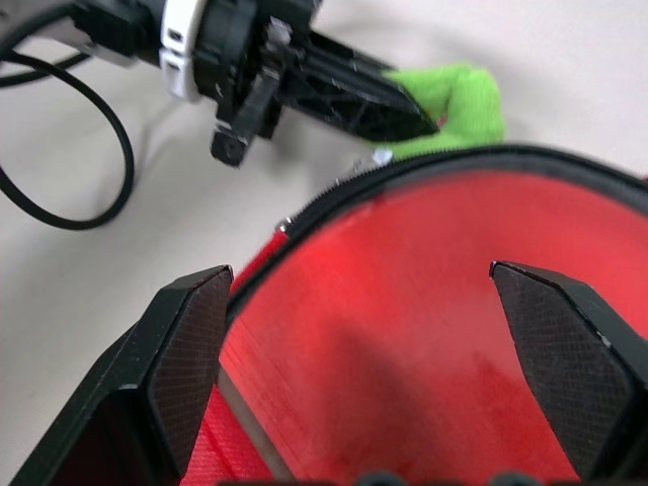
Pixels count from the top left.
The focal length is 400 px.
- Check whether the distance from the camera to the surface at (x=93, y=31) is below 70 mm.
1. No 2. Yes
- 1.
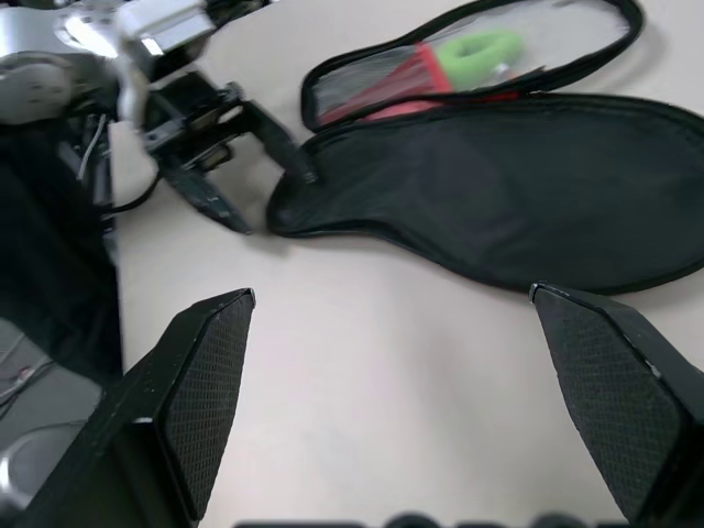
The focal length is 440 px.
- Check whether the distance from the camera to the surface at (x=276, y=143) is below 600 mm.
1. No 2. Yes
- 2.
